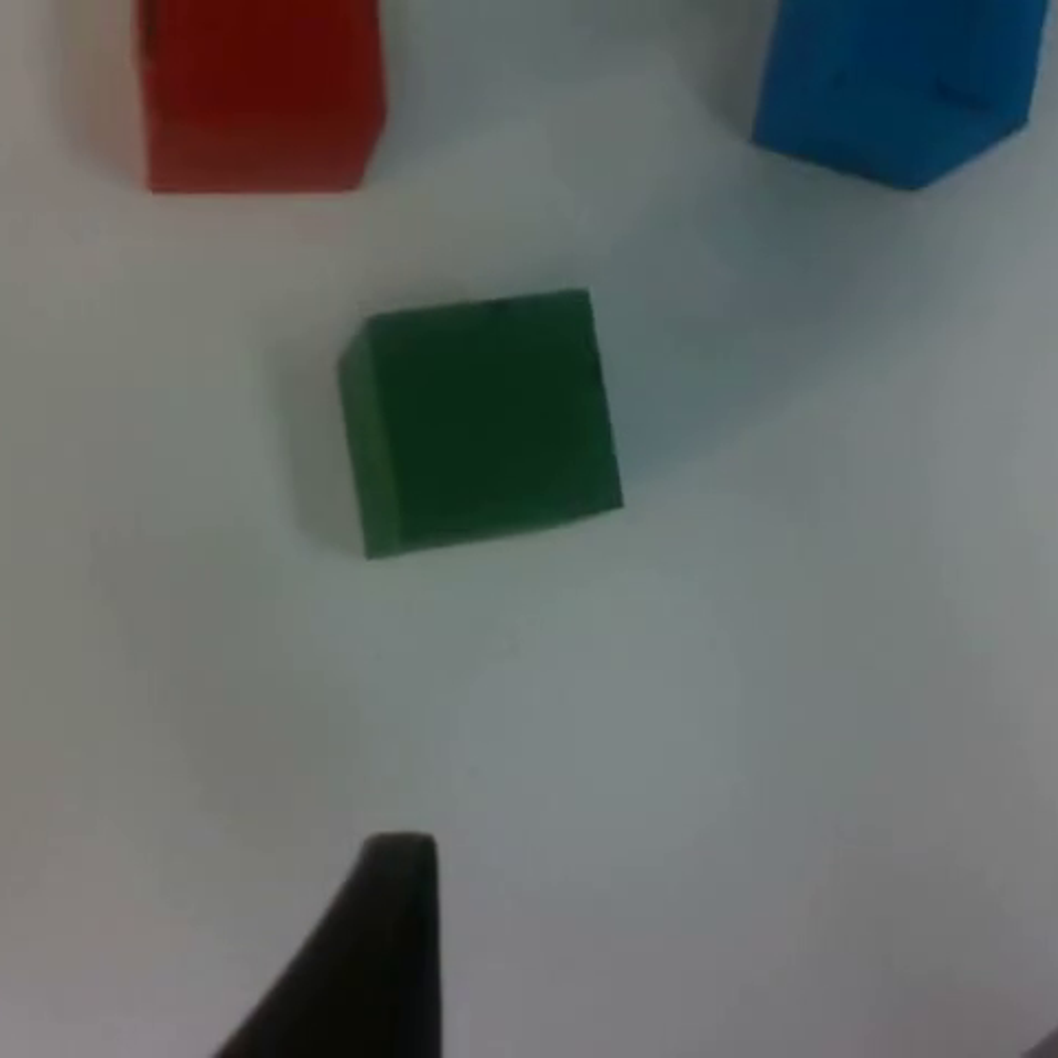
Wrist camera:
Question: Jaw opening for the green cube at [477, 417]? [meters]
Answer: ~0.060 meters

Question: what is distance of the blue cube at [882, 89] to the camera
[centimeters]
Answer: ~31.5 centimeters

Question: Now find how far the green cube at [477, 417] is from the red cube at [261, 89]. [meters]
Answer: ~0.080 meters

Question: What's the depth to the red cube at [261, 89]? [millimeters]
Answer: ~279 millimeters

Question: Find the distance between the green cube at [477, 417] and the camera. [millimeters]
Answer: ~284 millimeters

